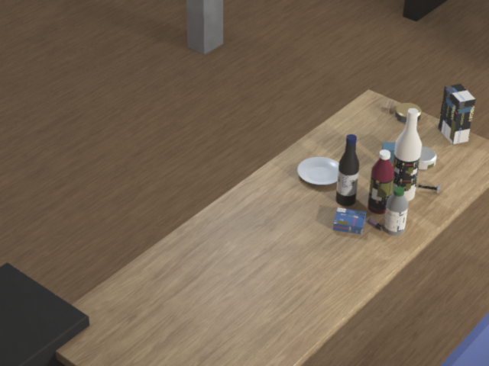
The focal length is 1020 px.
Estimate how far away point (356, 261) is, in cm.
284.3
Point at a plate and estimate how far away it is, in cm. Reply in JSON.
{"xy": [318, 170], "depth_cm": 317.0}
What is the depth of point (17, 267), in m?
4.068
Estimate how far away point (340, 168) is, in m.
2.971
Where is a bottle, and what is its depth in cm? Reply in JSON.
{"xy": [407, 156], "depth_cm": 295.7}
